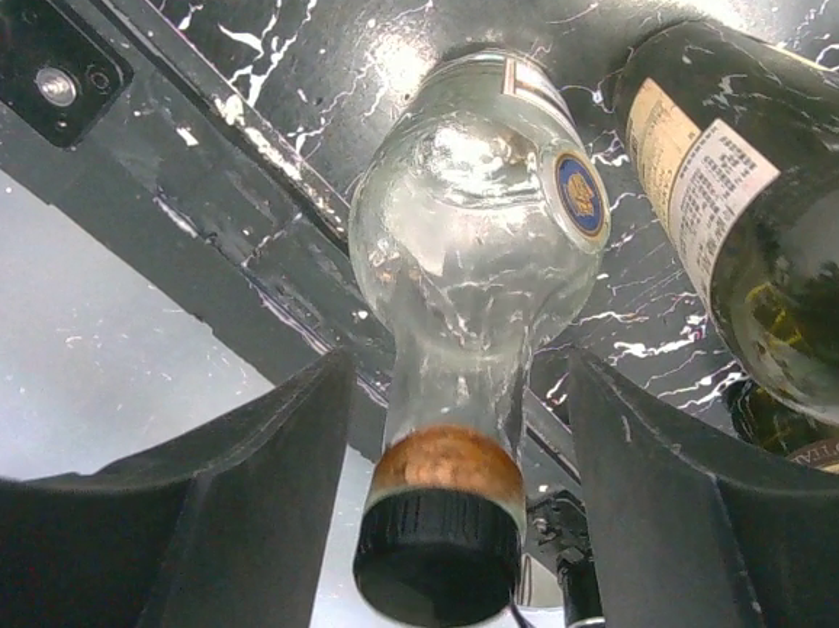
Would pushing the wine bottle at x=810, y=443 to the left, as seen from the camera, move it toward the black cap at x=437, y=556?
yes
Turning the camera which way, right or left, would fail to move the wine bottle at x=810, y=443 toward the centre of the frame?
left
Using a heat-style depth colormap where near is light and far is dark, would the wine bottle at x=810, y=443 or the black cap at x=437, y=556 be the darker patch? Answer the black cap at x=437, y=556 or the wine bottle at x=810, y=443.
the wine bottle
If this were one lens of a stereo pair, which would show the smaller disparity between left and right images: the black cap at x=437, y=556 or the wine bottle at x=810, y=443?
the wine bottle
